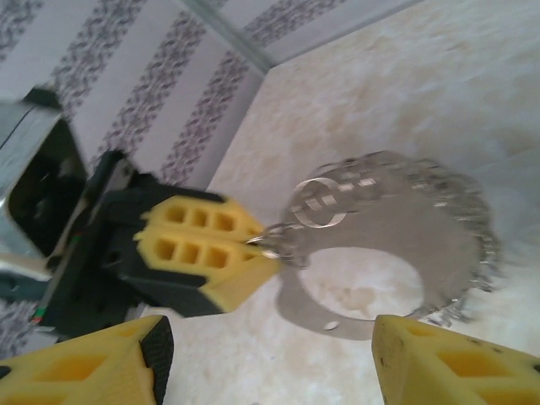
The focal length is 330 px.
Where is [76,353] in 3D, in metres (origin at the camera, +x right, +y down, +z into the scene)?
(-0.042, 0.032, 0.071)

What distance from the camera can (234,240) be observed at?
15.6cm

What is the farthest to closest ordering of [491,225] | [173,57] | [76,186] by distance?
[173,57], [491,225], [76,186]

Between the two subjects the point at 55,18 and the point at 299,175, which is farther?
the point at 55,18

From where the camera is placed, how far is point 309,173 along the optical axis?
19.40 inches

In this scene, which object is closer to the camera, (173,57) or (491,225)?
(491,225)

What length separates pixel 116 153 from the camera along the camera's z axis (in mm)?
188

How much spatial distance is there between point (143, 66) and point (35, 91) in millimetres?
684

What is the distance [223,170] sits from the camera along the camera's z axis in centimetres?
75.3

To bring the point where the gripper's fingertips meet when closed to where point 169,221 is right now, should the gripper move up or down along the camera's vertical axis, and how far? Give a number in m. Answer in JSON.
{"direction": "up", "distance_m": 0.028}

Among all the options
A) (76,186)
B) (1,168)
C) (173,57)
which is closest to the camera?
(1,168)

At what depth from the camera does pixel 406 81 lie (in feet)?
1.386

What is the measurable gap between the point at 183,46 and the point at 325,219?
0.744 m

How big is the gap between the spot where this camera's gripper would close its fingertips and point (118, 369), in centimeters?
4.2

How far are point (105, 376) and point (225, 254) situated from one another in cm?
9.6

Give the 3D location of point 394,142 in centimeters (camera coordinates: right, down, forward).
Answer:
(14.6, -7.5, 39.0)

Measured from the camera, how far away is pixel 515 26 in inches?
13.18

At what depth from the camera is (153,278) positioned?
0.462ft

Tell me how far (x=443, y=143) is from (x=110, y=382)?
0.358 meters

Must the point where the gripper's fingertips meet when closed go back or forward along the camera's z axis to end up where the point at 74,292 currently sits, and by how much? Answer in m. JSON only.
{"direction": "forward", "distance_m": 0.044}

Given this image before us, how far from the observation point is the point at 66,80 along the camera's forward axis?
25.58 inches

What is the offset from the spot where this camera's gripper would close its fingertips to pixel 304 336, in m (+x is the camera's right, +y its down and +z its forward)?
(0.036, 0.105, 0.265)

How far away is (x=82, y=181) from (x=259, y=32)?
740 millimetres

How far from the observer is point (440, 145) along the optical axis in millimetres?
339

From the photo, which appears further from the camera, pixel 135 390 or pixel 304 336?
pixel 304 336

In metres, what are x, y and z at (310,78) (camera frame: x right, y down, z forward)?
(0.078, -0.243, 0.632)

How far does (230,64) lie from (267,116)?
21.9 cm
